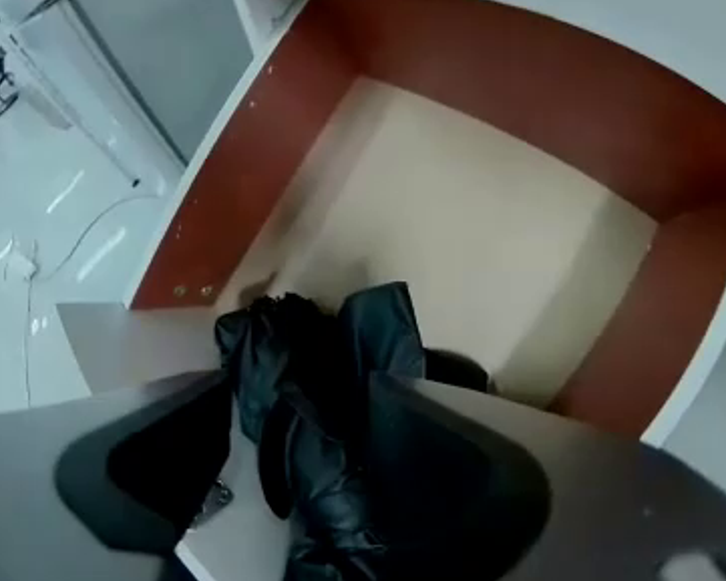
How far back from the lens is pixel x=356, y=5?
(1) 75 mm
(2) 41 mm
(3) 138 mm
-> (3) 138 mm
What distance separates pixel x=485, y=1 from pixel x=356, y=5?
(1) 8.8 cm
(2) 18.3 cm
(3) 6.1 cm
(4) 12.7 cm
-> (1) 8.8 cm
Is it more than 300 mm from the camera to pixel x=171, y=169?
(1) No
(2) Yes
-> (2) Yes
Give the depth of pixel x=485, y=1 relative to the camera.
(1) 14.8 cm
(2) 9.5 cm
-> (2) 9.5 cm
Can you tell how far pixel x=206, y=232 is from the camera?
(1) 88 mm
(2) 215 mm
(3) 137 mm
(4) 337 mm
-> (2) 215 mm
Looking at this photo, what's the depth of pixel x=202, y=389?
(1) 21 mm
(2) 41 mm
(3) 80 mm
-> (3) 80 mm
